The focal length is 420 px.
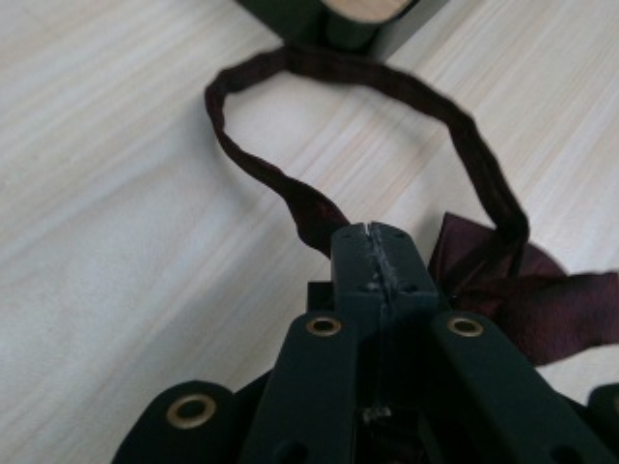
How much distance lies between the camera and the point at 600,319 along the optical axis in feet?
0.250

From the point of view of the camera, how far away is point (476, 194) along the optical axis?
147 mm

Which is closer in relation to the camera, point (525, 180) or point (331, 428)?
point (331, 428)

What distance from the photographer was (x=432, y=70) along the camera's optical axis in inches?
7.08

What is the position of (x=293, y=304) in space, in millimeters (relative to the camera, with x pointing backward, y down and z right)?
(-139, 24, -5)

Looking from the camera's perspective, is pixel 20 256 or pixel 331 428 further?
pixel 20 256

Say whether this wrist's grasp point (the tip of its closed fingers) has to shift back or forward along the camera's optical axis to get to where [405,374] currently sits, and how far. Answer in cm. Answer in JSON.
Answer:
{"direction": "back", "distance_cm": 3.1}

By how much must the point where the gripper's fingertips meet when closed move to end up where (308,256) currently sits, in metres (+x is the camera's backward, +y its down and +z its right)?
(-0.032, 0.001, -0.016)

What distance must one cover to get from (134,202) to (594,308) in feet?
0.435

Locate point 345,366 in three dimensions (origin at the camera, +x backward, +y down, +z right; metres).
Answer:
(-0.063, 0.020, 0.005)

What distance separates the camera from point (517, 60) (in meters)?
0.190

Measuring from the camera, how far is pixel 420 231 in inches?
6.10

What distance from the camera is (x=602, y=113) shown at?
188 mm

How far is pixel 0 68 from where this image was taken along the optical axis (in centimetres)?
15.0

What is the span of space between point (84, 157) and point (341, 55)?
0.323ft

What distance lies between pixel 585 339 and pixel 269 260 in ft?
0.308

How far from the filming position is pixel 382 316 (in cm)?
8.0

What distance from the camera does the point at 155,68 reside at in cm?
15.9

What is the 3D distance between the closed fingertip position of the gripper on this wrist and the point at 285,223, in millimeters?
44

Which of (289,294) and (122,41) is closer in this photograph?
(289,294)

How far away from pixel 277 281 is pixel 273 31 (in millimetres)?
103

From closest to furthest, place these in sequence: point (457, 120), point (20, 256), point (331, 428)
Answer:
point (331, 428) < point (20, 256) < point (457, 120)

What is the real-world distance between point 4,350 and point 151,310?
0.132ft

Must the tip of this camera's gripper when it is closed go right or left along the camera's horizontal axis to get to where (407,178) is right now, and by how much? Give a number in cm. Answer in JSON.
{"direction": "right", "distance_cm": 2.2}

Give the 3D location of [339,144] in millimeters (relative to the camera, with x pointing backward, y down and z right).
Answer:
(-161, -34, 12)

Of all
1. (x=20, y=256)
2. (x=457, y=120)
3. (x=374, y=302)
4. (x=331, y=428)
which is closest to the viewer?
(x=331, y=428)

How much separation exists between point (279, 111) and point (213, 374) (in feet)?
0.318
